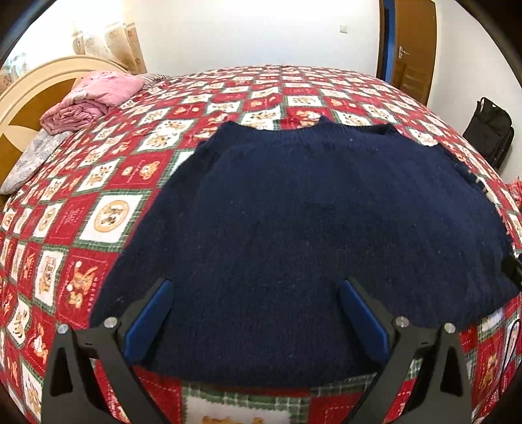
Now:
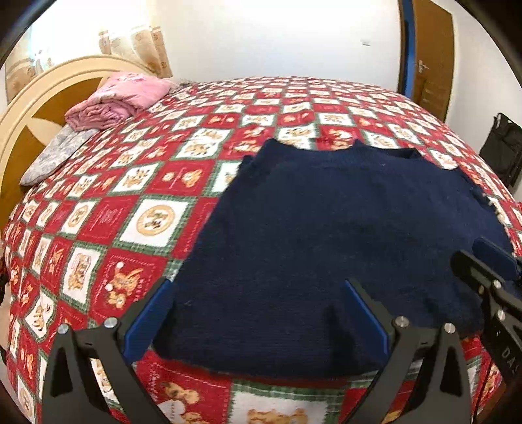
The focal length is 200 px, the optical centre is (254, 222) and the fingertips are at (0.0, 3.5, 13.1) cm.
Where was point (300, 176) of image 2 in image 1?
[258, 157]
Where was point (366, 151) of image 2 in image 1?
[332, 126]
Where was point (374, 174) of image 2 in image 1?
[342, 151]
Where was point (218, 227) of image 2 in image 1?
[158, 218]
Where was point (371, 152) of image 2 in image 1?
[338, 128]
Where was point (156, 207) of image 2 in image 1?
[112, 203]
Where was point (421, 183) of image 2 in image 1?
[398, 159]
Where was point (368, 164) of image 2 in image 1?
[334, 139]
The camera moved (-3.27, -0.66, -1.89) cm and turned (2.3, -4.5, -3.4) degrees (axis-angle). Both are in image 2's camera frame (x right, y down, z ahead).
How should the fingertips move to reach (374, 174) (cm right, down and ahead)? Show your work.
In image 1: (342, 151)
Lens distortion: too large to triangulate
Estimated depth: about 20.0 cm
Right of the camera: about 14.0 cm
Down from the camera: about -5.6 cm
From the fingertips = (right, down, depth) - fingertips = (14.0, -5.6, 20.0) - (0.0, 3.5, 13.1) = (14.0, -9.1, 6.9) cm
Would closing now pinch that exact spot? no
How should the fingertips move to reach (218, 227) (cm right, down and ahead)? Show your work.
In image 1: (158, 218)
Lens distortion: too large to triangulate
Estimated depth: about 16.4 cm
Right of the camera = (x - centre x) * depth / focal length = (218 - 254) * 16.4 / 200 = -3.0 cm
Down from the camera = (y - centre y) * depth / focal length = (227 - 222) * 16.4 / 200 = 0.4 cm
From the fingertips = (right, down, depth) - fingertips = (-3.0, 0.4, 16.4) - (0.0, 3.5, 13.1) = (-3.0, -3.1, 3.3) cm
Would closing now pinch that exact spot? no
